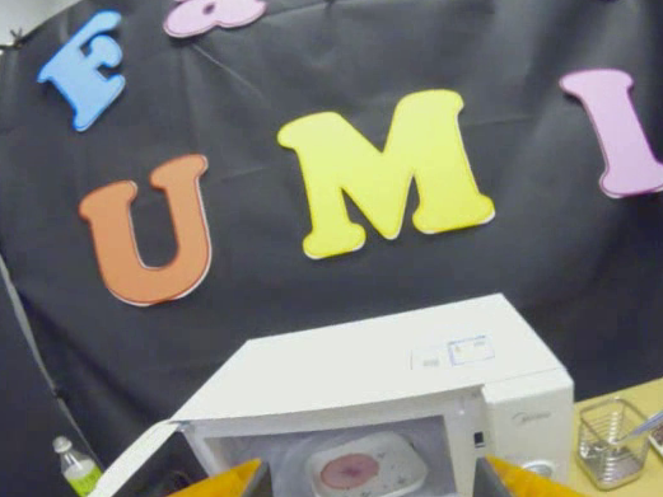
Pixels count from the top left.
The front-to-back separation from the microwave at <391, 401> back to the spot at <603, 273> is 29.8 centimetres.
The distance between the camera and the plate at <365, 473> comes out to 46.9 centimetres.
From the lens, the spot at <283, 295> is about 74.6 centimetres away.
The range from the camera to the spot at <589, 113> is 62.4 centimetres.
Between the microwave at <391, 401> and the spot at <566, 245>, the distance is 51.3 centimetres.
The estimated depth of the spot at <500, 257> from the camera is 68.1 centimetres.
The scene depth at the spot at <566, 245> is 65.3 centimetres.
The estimated depth of the spot at <649, 262> from the camera is 61.8 centimetres.
